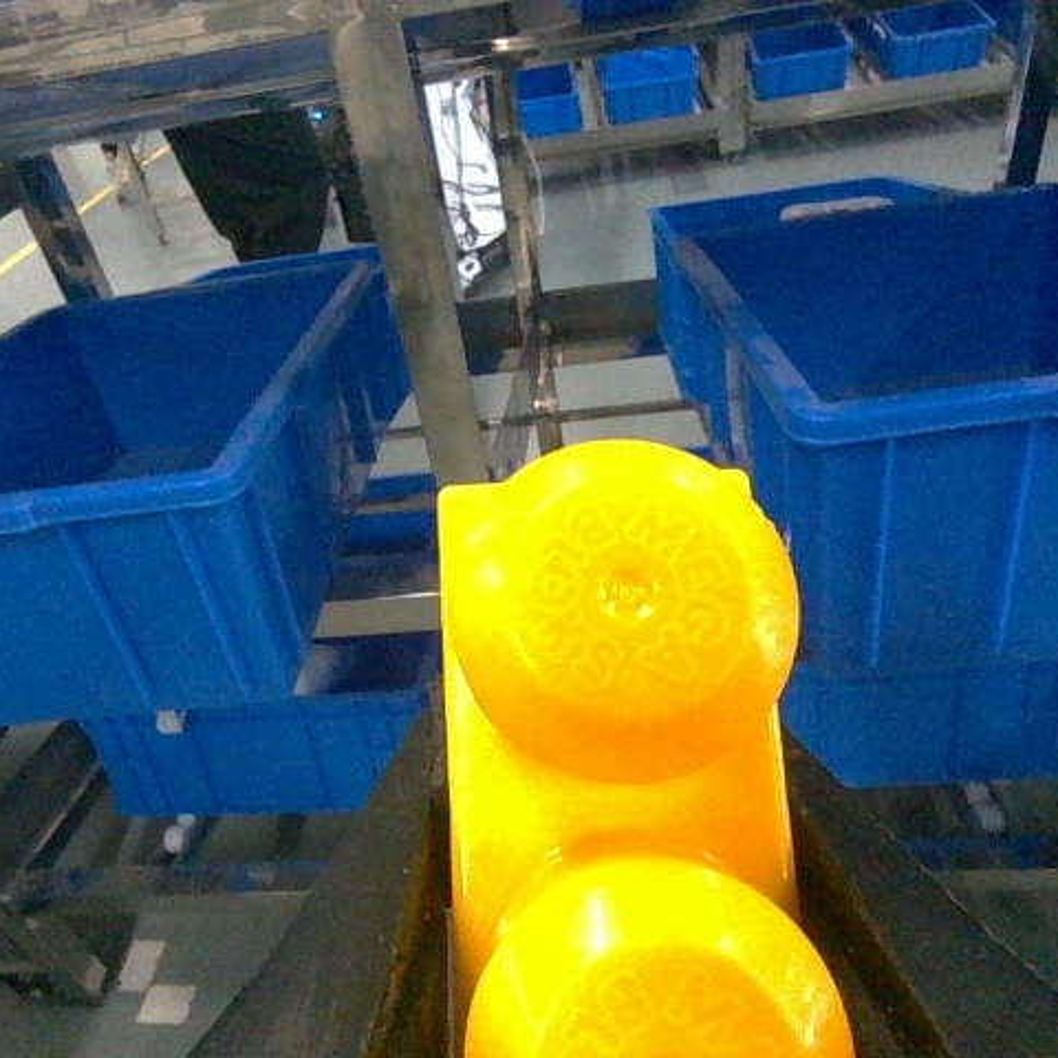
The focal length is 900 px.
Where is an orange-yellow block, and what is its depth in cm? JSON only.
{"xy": [620, 607], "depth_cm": 6.7}
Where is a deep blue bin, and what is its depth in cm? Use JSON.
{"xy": [91, 523], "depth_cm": 50.1}
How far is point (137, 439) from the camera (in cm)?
97.7
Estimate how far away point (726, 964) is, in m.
0.06
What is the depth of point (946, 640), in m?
0.49
